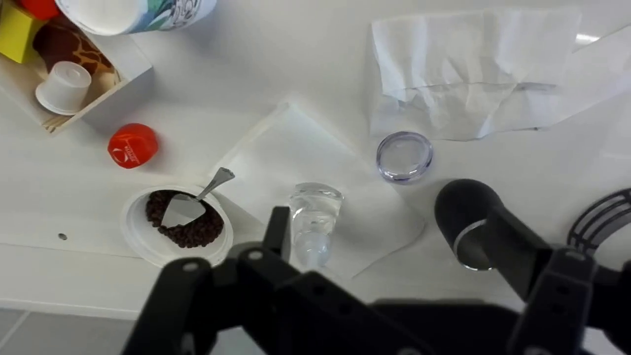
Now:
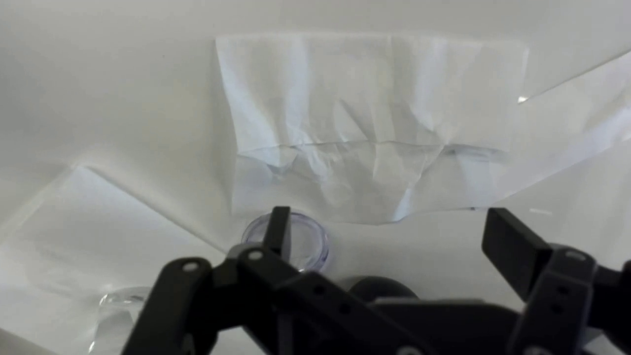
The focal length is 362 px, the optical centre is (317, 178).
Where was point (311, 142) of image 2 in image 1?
[426, 85]
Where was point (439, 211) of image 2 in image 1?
[510, 131]
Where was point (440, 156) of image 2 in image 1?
[513, 91]
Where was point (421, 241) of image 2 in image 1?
[496, 153]
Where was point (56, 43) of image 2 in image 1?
[283, 32]
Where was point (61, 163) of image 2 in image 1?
[276, 103]
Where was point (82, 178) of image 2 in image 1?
[288, 112]
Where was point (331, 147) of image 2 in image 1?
[438, 87]
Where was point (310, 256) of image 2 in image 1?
[418, 163]
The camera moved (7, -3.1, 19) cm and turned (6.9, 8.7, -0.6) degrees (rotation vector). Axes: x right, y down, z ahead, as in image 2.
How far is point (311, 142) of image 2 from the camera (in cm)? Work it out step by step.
Same point in image 1: (426, 85)
Lens distortion: small
Corrected for the turn = (426, 85) rotated by (-6.9, -8.7, 0.6) degrees = (367, 133)
Shift in x = 367 - 311 = 56 px
Pixels from centre = 367 - 317 = 50 px
Depth = (focal length · move right - pixels from centre · move ahead) / shift = (362 · 7 - 50 · 19) / 56 = (2534 - 950) / 56 = 1584 / 56 = 28.3 cm
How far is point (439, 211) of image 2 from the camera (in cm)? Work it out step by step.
Same point in image 1: (510, 131)
Lens distortion: small
Corrected for the turn = (510, 131) rotated by (-6.9, -8.7, 0.6) degrees = (443, 178)
Shift in y = 178 - 211 = -33 px
Pixels from centre = 178 - 178 = 0 px
Depth = (focal length · move down - pixels from centre · move ahead) / shift = (362 · (-3.1) - 0 · 19) / (-33) = (-1122.2 - 0) / (-33) = -1122.2 / (-33) = 34.0 cm
